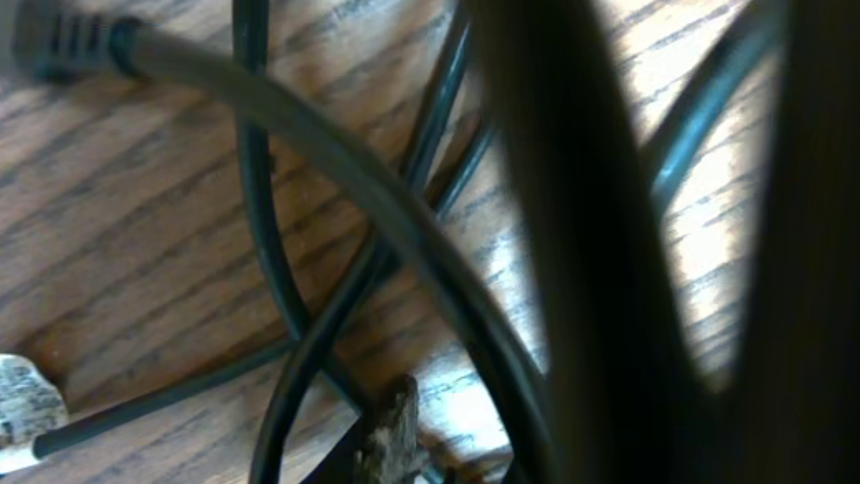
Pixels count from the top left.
Operator: How much must you move, and which ways, to put your fingers on the small connector at pixel (23,33)? In centimeters, please. Round it.
Robot: Left by 6cm; up by 6cm; forward by 1cm
